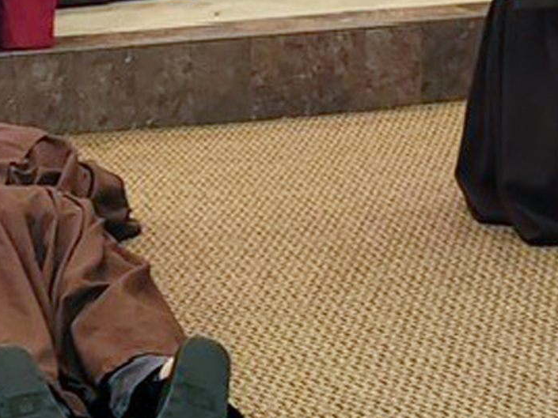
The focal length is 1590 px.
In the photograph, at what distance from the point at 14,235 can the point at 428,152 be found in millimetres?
1400

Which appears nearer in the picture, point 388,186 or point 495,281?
point 495,281

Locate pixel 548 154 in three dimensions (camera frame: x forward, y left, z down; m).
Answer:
(2.91, -0.49, -0.10)

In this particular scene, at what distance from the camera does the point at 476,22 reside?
3899 mm

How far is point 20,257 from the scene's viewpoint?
2.31 meters

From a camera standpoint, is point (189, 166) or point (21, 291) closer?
point (21, 291)

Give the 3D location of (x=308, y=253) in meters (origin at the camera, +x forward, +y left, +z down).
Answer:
(2.88, -0.05, 0.08)

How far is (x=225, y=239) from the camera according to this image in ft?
9.70

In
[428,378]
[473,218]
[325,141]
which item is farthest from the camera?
[325,141]

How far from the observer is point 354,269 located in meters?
2.81

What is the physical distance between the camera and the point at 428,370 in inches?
94.0

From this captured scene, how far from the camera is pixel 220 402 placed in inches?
77.6

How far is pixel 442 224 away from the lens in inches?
119

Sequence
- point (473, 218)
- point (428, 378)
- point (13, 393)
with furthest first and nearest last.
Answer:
point (473, 218) → point (428, 378) → point (13, 393)

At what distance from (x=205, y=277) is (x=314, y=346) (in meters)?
0.35

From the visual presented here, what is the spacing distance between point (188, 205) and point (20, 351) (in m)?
1.18

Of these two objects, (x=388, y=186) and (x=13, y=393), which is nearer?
(x=13, y=393)

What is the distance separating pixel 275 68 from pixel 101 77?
0.42 m

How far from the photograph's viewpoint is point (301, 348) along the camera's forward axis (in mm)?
2470

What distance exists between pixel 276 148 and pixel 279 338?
110cm

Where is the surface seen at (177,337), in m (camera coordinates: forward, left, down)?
(2.22, 0.14, 0.18)

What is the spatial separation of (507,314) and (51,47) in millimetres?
1483

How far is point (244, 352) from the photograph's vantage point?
245 centimetres
